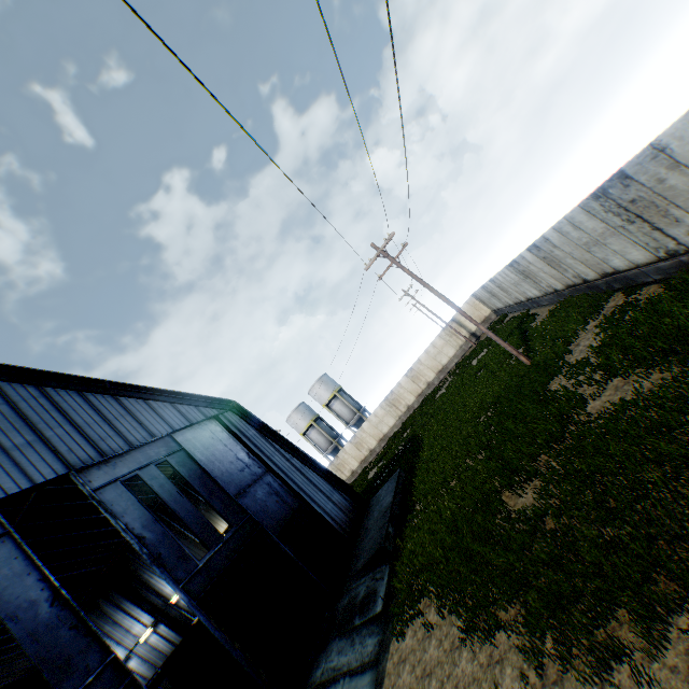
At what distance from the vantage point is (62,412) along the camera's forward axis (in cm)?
1393

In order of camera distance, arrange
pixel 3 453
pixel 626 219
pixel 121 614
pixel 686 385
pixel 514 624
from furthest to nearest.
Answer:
pixel 121 614 → pixel 3 453 → pixel 626 219 → pixel 686 385 → pixel 514 624

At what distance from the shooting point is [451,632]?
8.06 metres

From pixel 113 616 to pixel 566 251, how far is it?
3787cm

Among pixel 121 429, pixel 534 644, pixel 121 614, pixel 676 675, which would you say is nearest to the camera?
pixel 676 675

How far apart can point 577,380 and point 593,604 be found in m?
7.10

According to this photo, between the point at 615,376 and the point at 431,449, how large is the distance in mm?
12298

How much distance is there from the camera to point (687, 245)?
9.20m

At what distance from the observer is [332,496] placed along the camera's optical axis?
2120 cm

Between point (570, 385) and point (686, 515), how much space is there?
746cm

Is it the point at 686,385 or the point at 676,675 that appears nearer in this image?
the point at 676,675

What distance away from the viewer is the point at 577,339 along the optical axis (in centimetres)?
1416

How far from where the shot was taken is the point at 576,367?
40.3ft

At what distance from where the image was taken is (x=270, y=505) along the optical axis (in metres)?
17.2

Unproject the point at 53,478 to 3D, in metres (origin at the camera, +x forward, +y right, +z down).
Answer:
(11.54, -9.75, 4.49)

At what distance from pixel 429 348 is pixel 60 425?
34.4m

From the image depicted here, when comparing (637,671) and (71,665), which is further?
(71,665)

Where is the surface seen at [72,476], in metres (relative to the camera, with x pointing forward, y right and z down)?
(12.00, -9.47, 4.59)

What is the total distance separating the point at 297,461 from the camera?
22.0 meters

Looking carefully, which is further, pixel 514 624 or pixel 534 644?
pixel 514 624

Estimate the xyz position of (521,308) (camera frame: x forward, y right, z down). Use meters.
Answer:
(27.78, 14.28, -2.91)

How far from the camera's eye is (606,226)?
10.9m

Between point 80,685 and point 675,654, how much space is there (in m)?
11.7
